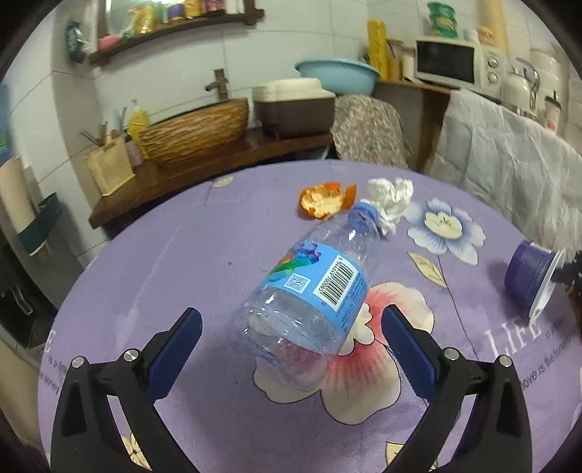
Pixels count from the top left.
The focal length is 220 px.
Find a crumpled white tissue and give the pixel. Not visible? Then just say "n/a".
x=391, y=200

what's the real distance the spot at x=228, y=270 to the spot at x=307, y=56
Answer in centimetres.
Somewhere around 114.1 cm.

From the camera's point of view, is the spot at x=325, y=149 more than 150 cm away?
no

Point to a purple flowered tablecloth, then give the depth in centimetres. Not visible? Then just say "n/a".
x=164, y=273, 23.8 cm

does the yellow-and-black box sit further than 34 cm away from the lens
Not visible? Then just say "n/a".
n/a

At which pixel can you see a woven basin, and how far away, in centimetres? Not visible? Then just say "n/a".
x=196, y=135, 50.7 cm

